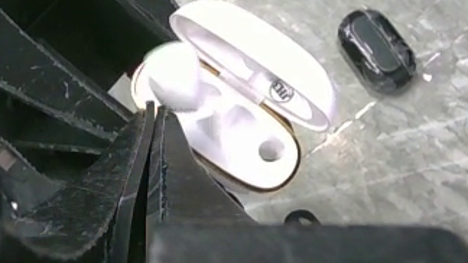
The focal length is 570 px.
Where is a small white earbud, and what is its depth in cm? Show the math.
Location: (172, 65)
Edges: (168, 44), (180, 111)
Apparent span = sqrt((180 - 168)^2 + (111 - 44)^2) = 68 px
True span: about 1.9 cm
Depth = focal length * true span / apparent span = 570 * 1.9 / 68 = 15.9 cm
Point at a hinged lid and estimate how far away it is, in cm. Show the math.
Location: (237, 42)
Edges: (187, 4), (334, 114)
Apparent span = sqrt((334 - 187)^2 + (114 - 4)^2) = 184 px
True span: about 5.1 cm
Depth = focal length * true span / apparent span = 570 * 5.1 / 184 = 15.8 cm
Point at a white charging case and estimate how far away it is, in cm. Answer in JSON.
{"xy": [266, 85], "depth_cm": 15.7}
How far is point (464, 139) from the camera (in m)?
0.40
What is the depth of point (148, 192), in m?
0.09
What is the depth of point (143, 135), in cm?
12.5
